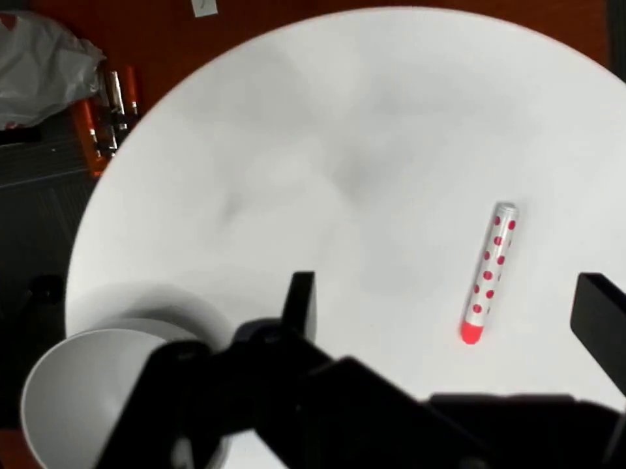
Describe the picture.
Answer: A black gripper is over a round white table holding a white and red dotted pen-like object, with a white bowl-like container at the lower left and a plastic bag in the upper left.
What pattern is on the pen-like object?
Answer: It has red dots on a white background.
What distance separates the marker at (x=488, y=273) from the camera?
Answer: 391 mm.
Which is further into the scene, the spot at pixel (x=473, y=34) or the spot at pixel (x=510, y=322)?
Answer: The spot at pixel (x=510, y=322).
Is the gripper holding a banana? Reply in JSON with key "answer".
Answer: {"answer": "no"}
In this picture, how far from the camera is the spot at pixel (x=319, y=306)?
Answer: 423 mm.
